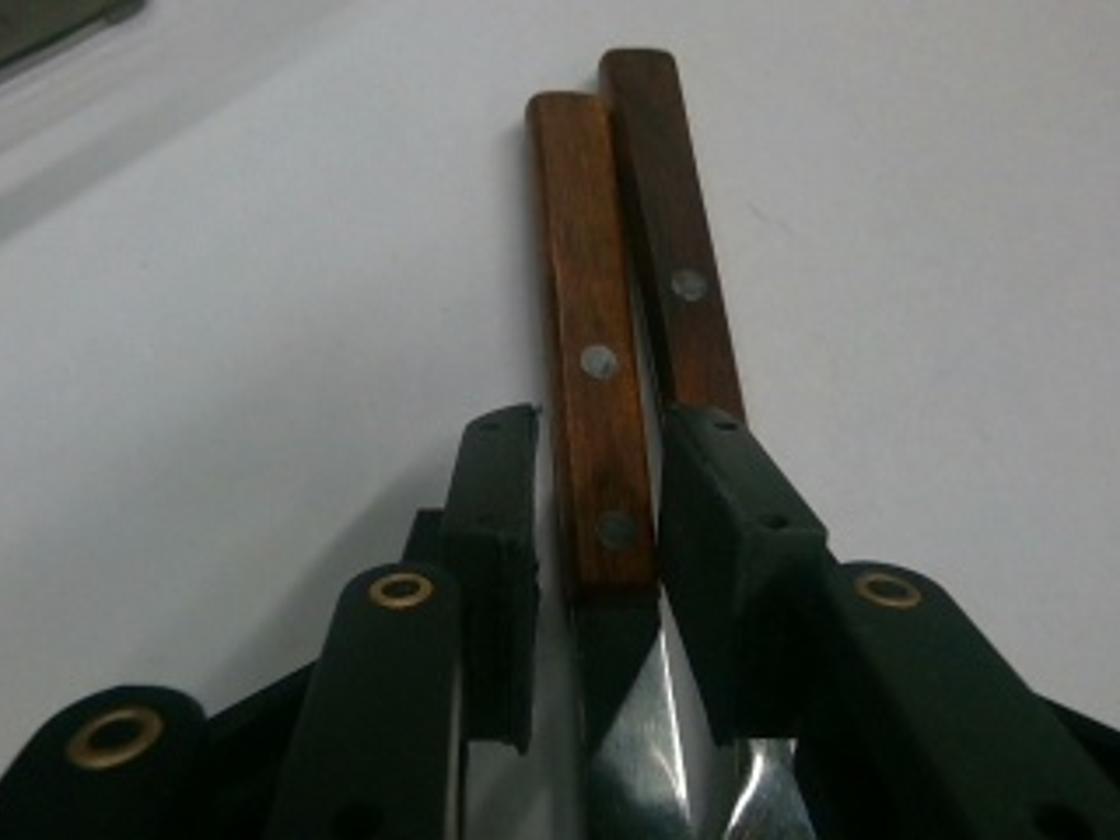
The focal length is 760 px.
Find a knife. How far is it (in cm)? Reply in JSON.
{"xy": [631, 771], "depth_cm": 8.3}
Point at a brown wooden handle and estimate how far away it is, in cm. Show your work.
Pixel: (600, 474)
Edges: (551, 347), (631, 341)
Size in the image = √((631 − 551)² + (347 − 341)²) = 80 px
Real size ≈ 1.1 cm
Depth = focal length × real size ÷ size in the image = 760 × 1.1 ÷ 80 = 10.5 cm
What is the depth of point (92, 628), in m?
0.10
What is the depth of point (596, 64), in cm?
16.6
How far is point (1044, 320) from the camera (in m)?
0.15
